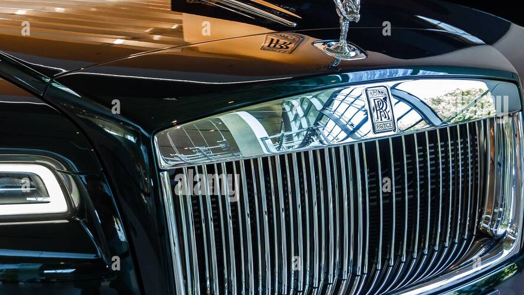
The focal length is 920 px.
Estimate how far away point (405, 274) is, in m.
1.789
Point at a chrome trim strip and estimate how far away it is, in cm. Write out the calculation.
Location: (332, 118)
Edge pixels: (157, 147), (517, 90)
Size in the image = sqrt((517 - 157)^2 + (147 - 90)^2) = 364 px
Physical size: about 63.3 cm
Depth = focal length * physical size / size in the image = 920 * 63.3 / 364 = 160.0 cm
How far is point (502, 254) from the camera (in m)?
1.898
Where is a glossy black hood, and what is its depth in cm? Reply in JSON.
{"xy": [159, 11], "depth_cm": 197.7}
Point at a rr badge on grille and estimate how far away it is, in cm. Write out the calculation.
Location: (381, 110)
Edge pixels: (374, 85), (387, 133)
Size in the image = sqrt((387 - 374)^2 + (133 - 85)^2) = 50 px
Physical size: about 8.7 cm
Depth = focal length * physical size / size in the image = 920 * 8.7 / 50 = 160.1 cm
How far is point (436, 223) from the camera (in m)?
1.823
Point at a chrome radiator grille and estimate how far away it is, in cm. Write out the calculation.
Location: (332, 223)
Edge pixels: (180, 268), (509, 158)
Size in the image = sqrt((509 - 180)^2 + (268 - 158)^2) = 347 px
Physical size: about 62.8 cm
Depth = focal length * physical size / size in the image = 920 * 62.8 / 347 = 166.5 cm
